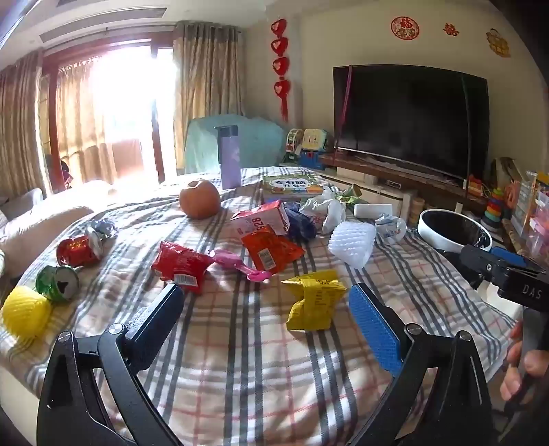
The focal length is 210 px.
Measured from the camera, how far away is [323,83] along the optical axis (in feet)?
5.286

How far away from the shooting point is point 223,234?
381 mm

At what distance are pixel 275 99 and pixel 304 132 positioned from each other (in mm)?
585

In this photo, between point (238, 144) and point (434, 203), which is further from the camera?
point (434, 203)

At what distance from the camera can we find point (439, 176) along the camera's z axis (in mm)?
1002

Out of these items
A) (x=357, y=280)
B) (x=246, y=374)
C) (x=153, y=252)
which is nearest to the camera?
(x=246, y=374)

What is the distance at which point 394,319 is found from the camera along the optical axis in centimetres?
7.0

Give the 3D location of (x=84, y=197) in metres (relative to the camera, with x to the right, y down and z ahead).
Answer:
(-1.457, -0.231, 1.250)

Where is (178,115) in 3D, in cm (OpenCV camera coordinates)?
(-98.7, -127.4, 206.6)

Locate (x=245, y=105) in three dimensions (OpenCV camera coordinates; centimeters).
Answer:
(-26.6, -165.6, 258.6)

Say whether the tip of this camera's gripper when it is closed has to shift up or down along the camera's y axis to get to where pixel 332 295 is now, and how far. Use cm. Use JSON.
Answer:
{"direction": "down", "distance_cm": 3.4}

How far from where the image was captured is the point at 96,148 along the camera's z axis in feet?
8.311

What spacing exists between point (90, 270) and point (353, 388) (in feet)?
1.306

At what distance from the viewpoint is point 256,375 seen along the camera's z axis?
0.154 m

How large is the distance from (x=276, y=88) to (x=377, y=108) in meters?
1.114

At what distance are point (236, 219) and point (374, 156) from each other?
4.703 ft

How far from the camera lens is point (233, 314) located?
0.717ft

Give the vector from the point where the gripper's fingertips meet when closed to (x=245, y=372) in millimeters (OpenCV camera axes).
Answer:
(-17, 98, 28)

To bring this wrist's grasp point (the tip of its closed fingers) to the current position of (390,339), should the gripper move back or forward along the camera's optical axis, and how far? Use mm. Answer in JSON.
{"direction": "back", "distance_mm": 70}

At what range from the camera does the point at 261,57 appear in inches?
80.30

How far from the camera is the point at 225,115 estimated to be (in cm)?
233.8

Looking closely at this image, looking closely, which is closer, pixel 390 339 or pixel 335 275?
pixel 390 339

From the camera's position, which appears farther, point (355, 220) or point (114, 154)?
point (114, 154)

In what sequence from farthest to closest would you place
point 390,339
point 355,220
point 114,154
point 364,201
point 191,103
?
1. point 114,154
2. point 191,103
3. point 364,201
4. point 355,220
5. point 390,339

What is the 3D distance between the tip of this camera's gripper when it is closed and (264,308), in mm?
114

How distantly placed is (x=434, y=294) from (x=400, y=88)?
1.437 m

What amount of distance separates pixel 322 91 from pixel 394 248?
6.256ft
